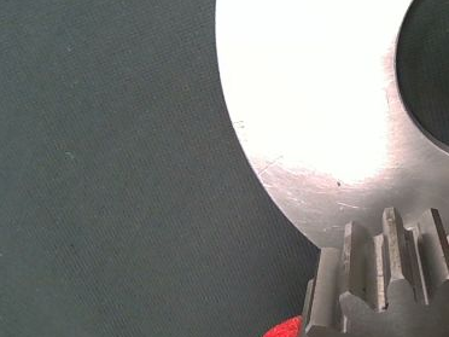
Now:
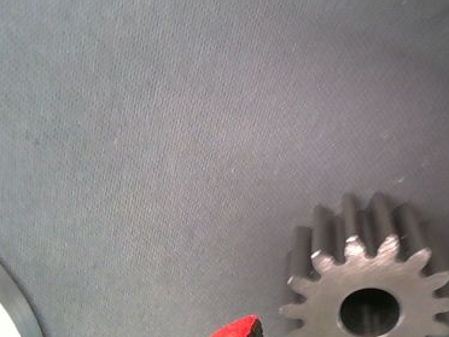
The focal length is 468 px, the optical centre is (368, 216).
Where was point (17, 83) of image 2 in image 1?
out of view
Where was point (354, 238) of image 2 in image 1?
moved
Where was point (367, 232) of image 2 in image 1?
on the gripper
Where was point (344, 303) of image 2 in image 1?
on the gripper
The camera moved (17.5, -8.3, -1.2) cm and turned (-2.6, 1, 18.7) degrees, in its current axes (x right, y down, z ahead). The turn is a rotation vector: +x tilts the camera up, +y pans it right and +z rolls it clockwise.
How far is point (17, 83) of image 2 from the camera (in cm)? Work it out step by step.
Same point in image 1: out of view, so can't triangulate
Depth ~ 10.1 cm
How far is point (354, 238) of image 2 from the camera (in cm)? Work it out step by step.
Same point in image 1: it moved, so can't triangulate
Depth ~ 10.2 cm
